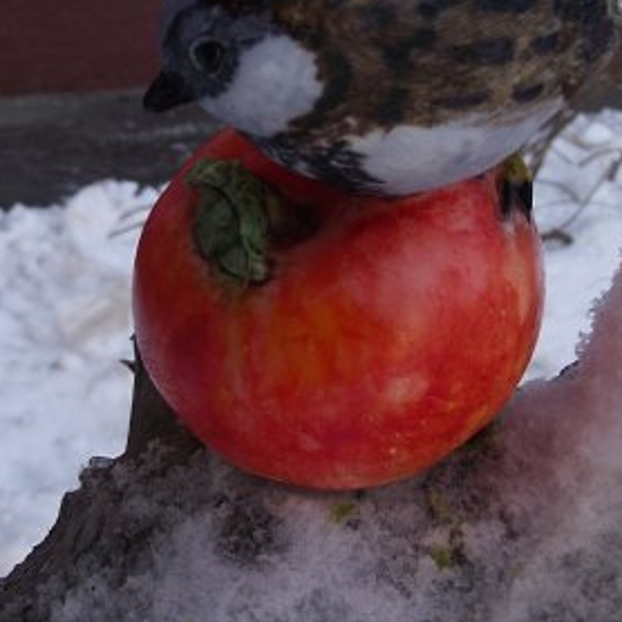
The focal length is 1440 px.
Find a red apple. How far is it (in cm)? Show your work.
Pixel: (336, 316)
Edges: (135, 307), (538, 325)
Span in pixels = sqrt((538 - 135)^2 + (325 - 307)^2) = 403 px
Real span: about 8.6 cm
Distance = focal length * real span / span in pixels = 1440 * 8.6 / 403 = 30.7 cm
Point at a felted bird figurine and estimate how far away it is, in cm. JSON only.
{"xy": [410, 3], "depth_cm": 26.8}
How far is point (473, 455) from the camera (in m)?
0.35
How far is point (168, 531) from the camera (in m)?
0.34
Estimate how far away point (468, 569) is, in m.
0.33
